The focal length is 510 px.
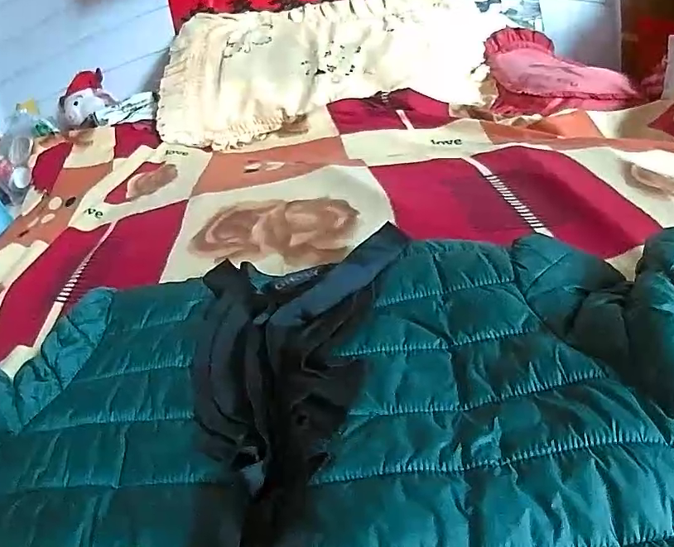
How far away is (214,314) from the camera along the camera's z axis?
0.37 metres

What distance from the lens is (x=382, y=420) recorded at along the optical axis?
263 mm

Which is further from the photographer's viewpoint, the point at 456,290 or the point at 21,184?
the point at 21,184

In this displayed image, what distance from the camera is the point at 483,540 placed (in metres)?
0.18

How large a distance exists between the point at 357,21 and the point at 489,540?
46.70 inches

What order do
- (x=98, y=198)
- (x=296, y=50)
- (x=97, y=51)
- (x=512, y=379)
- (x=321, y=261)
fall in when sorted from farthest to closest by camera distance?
(x=97, y=51) > (x=296, y=50) > (x=98, y=198) > (x=321, y=261) > (x=512, y=379)

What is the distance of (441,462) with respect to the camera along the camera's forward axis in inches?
8.92

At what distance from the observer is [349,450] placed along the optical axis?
0.24m

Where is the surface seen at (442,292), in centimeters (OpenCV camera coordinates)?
(7.3, 1.2, 35.1)

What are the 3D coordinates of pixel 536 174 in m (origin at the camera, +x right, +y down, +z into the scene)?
(0.232, -0.130, 0.578)

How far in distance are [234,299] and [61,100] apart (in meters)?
1.24

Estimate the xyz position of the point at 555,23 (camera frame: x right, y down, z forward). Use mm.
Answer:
(528, -686, 1130)

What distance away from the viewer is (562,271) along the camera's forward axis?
13.26 inches

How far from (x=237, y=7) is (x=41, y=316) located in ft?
3.32

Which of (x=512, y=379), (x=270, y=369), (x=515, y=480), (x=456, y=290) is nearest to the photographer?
(x=515, y=480)

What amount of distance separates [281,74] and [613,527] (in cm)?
109.0

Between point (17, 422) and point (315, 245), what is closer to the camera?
point (17, 422)

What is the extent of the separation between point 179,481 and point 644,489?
233mm

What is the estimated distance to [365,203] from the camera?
57.5cm

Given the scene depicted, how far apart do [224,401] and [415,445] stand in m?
0.12

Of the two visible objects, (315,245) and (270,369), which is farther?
(315,245)

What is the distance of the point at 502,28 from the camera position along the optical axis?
3.738 feet

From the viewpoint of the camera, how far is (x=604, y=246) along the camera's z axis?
0.42 metres
